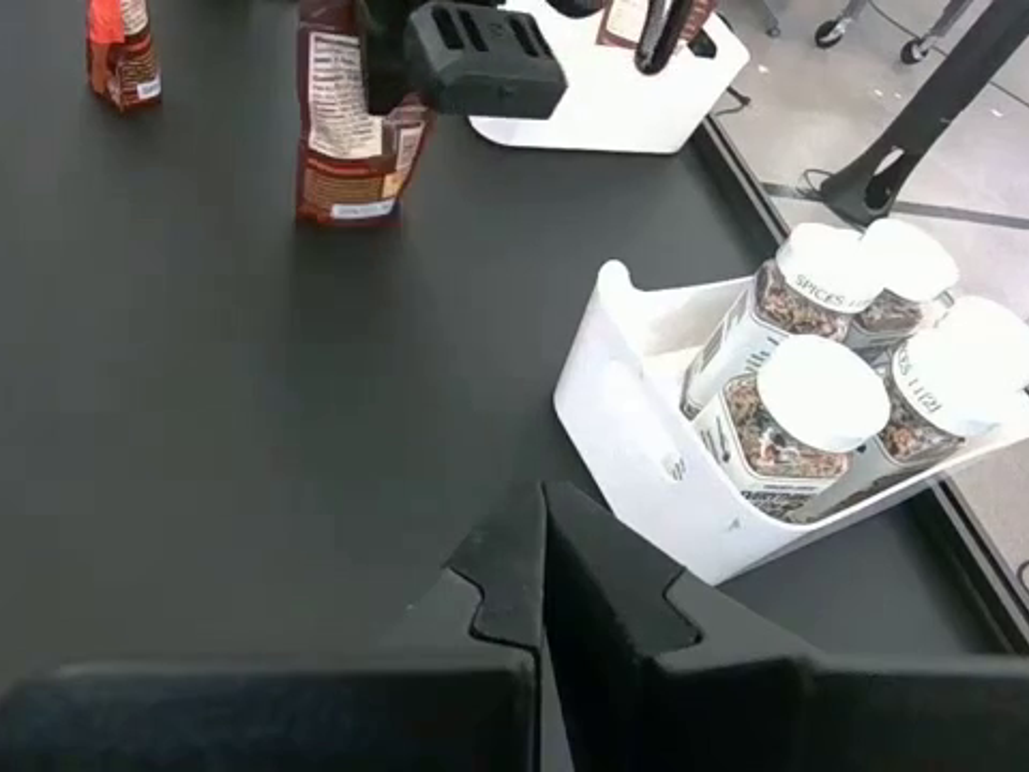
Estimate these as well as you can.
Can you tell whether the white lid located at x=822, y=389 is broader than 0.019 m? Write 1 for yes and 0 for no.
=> 1
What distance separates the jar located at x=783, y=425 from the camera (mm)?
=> Depth: 247 mm.
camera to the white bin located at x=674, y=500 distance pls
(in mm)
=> I'd estimate 280 mm.
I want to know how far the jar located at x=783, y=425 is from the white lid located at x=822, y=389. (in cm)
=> Estimated: 2.0 cm.
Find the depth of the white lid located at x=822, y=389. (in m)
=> 0.250 m from the camera.
